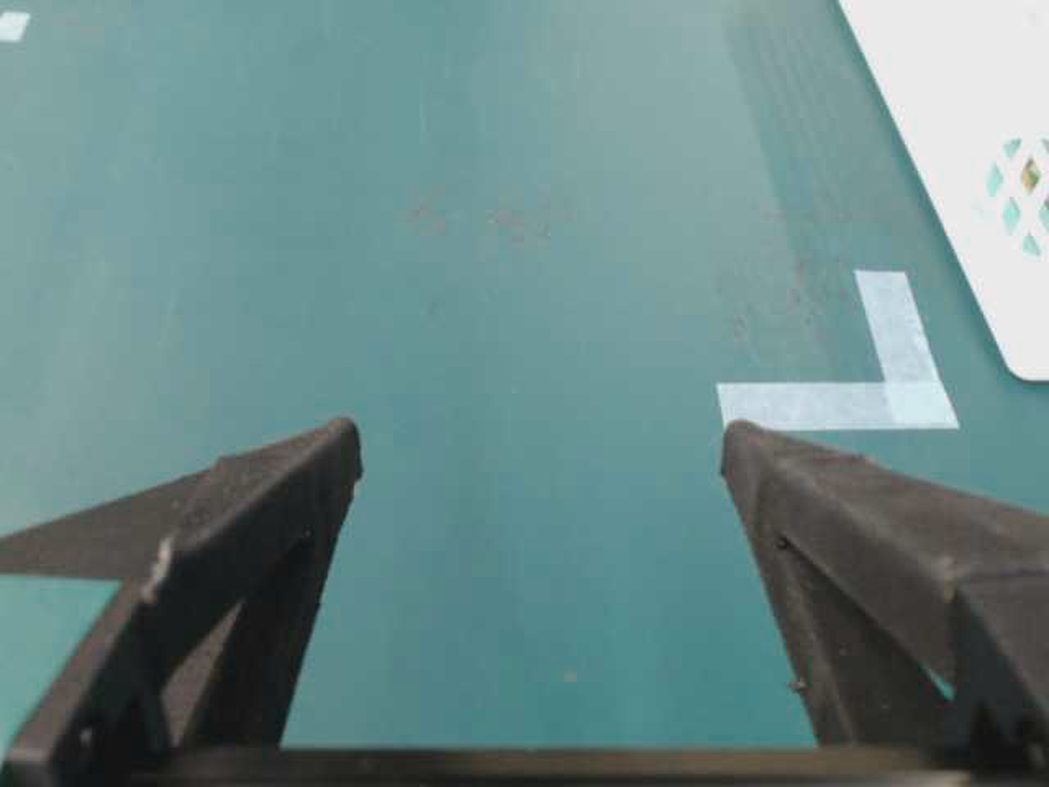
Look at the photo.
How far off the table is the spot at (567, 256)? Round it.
It's 0 centimeters up.

